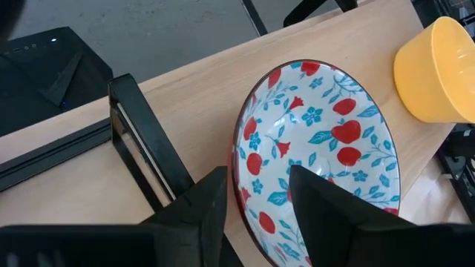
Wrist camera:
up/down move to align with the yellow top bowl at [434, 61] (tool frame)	up by 4.4 cm
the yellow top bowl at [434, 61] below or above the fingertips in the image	above
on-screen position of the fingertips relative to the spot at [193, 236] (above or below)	above
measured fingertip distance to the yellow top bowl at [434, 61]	23.2 cm
